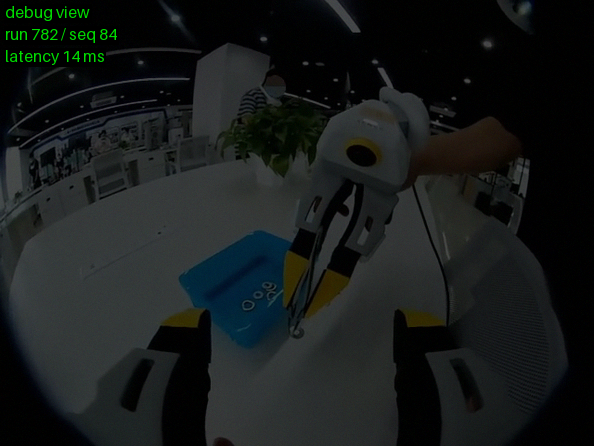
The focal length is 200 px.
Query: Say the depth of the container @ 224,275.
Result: 11.0 inches
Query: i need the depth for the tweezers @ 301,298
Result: 6.3 inches
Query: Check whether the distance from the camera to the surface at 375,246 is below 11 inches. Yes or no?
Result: yes
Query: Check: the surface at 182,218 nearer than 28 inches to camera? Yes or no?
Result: yes
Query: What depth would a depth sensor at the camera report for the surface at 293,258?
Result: 6.3 inches
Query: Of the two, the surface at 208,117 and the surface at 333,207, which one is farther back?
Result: the surface at 208,117
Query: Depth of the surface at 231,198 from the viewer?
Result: 23.9 inches
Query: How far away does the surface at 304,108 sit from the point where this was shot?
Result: 24.2 inches
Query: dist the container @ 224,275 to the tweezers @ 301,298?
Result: 6.7 inches
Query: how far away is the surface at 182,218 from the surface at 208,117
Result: 123.1 inches
